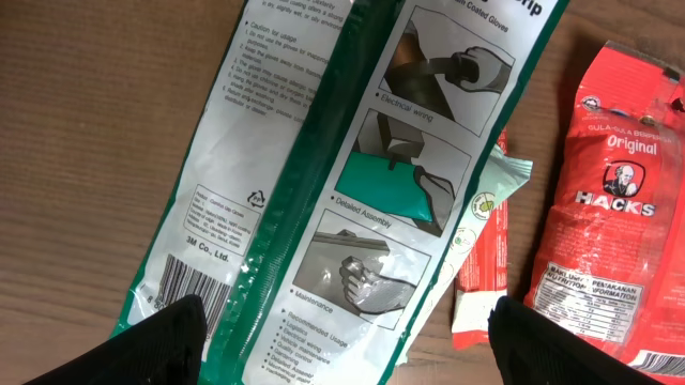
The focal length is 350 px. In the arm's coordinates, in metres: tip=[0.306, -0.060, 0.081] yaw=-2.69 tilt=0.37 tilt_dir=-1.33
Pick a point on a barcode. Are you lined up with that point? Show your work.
Barcode: at (184, 281)
Spot straight below the gripper: (332, 259)
Error right in the image ~ -0.067 m
Error up in the image ~ -0.014 m
Image right, in the arm's axes = (cos(yaw), sin(yaw)) = (cos(-2.69), sin(-2.69)) = (-0.900, -0.436)
Image up, in the arm's axes = (-sin(yaw), cos(yaw)) = (0.436, -0.900)
Move = error right * image right + error up * image up = -0.067 * (-0.900, -0.436) + (-0.014) * (0.436, -0.900) = (0.054, 0.042) m
New position = tip + move = (0.306, -0.060) + (0.054, 0.042) = (0.360, -0.018) m
Length of the move = sqrt(0.054**2 + 0.042**2) = 0.068 m
Lined up (within 0.02 m)? 0.068 >= 0.02, so no
